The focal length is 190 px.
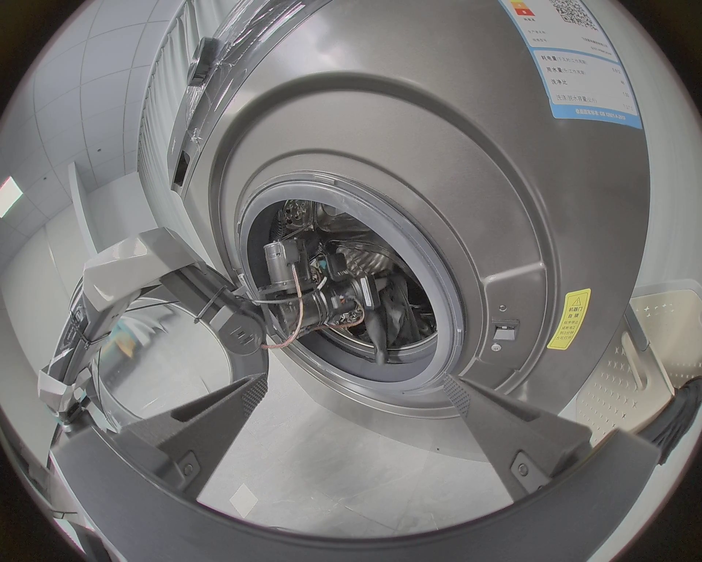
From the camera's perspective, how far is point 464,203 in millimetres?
97

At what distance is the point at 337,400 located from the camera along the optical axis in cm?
42.4

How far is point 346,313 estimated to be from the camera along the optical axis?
27.0 cm

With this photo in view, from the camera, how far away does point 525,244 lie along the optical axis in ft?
0.283

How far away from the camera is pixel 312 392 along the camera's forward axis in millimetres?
519

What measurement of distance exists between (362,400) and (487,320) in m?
0.303

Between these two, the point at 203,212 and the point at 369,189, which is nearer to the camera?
the point at 369,189

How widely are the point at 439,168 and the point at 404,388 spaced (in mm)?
260

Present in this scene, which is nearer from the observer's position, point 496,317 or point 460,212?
point 460,212

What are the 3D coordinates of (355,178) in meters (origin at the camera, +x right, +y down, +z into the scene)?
(0.003, -0.072, 0.124)

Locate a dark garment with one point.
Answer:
(396, 318)

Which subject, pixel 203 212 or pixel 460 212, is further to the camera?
pixel 203 212

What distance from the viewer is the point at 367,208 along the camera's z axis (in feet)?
0.420

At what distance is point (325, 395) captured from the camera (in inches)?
17.95

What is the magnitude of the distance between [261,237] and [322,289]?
4.86 inches

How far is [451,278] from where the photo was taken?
0.417 ft

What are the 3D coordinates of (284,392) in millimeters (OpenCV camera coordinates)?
(-282, 473, 703)

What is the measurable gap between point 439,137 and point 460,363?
7.49 inches
